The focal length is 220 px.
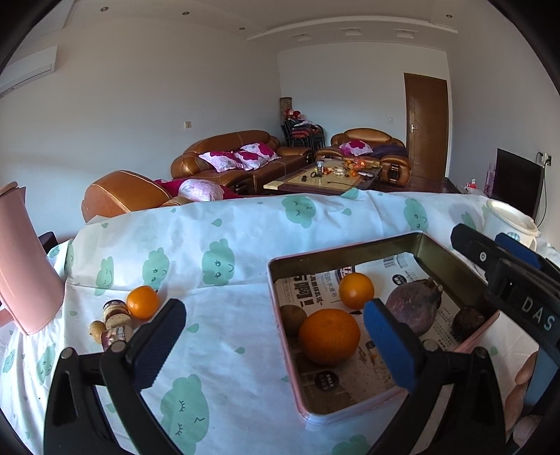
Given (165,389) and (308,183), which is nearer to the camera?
(165,389)

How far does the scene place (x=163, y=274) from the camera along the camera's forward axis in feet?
0.83

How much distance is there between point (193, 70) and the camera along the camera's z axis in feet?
6.91

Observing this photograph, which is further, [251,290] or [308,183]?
[308,183]

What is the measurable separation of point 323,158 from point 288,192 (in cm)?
201.3

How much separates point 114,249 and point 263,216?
0.23 metres

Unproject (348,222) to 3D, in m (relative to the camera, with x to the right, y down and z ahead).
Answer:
(0.096, -0.022, 0.263)

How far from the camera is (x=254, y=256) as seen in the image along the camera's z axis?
0.864ft

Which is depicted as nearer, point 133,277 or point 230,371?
point 230,371

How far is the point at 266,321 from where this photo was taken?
0.642 ft

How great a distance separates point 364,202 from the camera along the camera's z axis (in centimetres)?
27.7

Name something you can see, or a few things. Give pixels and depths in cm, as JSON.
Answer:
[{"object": "loose orange", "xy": [142, 301], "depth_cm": 19.1}, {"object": "cloth", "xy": [217, 350], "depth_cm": 16.7}, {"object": "tin", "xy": [375, 369], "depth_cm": 13.5}]

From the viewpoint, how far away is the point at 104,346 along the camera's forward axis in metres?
0.13

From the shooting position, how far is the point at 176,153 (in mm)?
2347

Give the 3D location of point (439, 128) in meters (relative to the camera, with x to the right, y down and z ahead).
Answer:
(3.161, -2.118, 2.766)

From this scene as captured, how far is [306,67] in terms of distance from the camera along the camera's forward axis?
3.34 meters

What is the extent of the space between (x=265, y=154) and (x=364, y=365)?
117.92 inches

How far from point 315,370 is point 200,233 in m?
0.21
